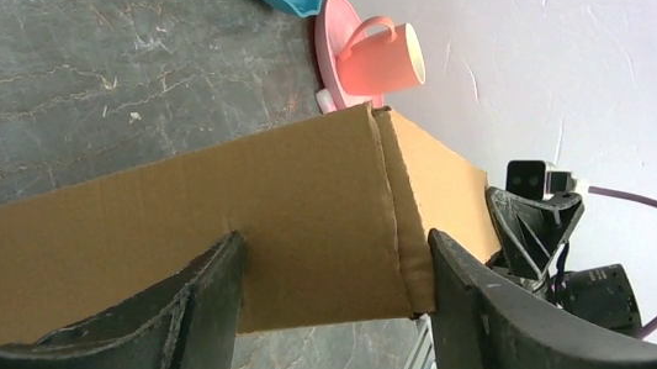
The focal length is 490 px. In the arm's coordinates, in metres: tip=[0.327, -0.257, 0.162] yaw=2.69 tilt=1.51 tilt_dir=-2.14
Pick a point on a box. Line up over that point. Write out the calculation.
Box: at (334, 198)
Where the gripper would land: (10, 308)
Gap right in the picture: about -0.013 m (measured parallel to the ground, though from here the point appears right of the landing spot)
Gap up in the picture: about 0.007 m
Picture right, in the arm's axes = (cos(yaw), sin(yaw)) = (cos(2.69), sin(2.69)) = (-0.900, 0.436)
Picture up, in the arm's axes = (-sin(yaw), cos(yaw)) = (-0.436, -0.900)
Move = gap right * picture right + gap up * picture up = -0.013 * (-0.900, 0.436) + 0.007 * (-0.436, -0.900) = (0.009, -0.012) m
New position = tip + move = (0.327, -0.257) + (0.009, -0.012) = (0.336, -0.269) m
Distance to move = sqrt(0.009^2 + (-0.012)^2) = 0.015 m
Already lined up (within 0.02 m)? 0.015 < 0.02, so yes
